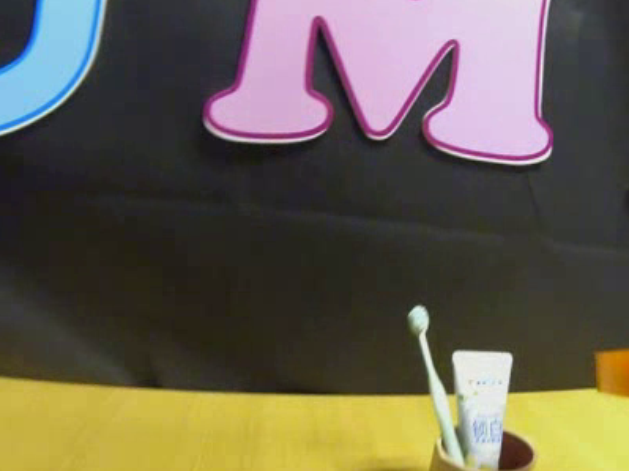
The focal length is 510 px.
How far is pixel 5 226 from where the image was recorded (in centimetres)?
47.4

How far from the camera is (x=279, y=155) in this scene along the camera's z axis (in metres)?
0.487

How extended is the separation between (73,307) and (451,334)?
1.449ft

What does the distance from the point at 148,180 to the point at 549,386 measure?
558 millimetres

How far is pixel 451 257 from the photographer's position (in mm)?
535

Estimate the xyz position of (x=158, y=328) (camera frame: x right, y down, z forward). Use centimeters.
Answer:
(-17.9, 11.5, 54.7)

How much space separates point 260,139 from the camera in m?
0.475

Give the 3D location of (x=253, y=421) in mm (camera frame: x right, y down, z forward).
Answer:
(-70, 229, 516)

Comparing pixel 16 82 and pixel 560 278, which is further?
pixel 560 278

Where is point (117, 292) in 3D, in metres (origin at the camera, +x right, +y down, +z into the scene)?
(-0.218, 0.064, 0.524)

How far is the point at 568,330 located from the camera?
0.563 m

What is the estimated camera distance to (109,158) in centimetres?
46.5

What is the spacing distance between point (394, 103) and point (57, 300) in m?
0.433

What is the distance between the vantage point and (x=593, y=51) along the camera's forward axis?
0.480m

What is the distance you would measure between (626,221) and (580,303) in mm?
130

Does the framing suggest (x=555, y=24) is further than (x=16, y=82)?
Yes

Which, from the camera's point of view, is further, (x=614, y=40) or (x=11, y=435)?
(x=614, y=40)

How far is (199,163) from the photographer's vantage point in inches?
18.89

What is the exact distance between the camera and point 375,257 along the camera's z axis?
532mm

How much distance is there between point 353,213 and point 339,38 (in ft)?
0.663

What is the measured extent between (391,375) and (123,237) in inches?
14.22
